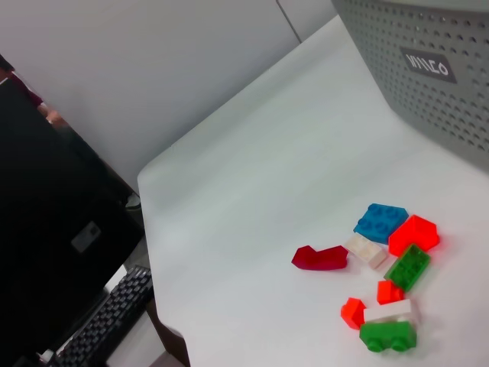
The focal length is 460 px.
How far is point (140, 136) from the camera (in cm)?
81.1
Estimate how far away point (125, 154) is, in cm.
81.4
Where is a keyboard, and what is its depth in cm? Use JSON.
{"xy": [95, 340], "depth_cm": 83.4}
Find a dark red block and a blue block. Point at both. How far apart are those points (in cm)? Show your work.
Dark red block: at (308, 259), depth ≈ 39.5 cm
Blue block: at (380, 219), depth ≈ 37.7 cm
Offset in the image plane ≈ 6.7 cm
Depth offset = 39.5 - 37.7 = 1.8 cm
Total distance = √(offset in the image plane² + depth offset²) = √(6.7² + 1.8²) = 6.9 cm
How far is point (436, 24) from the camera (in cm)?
26.8
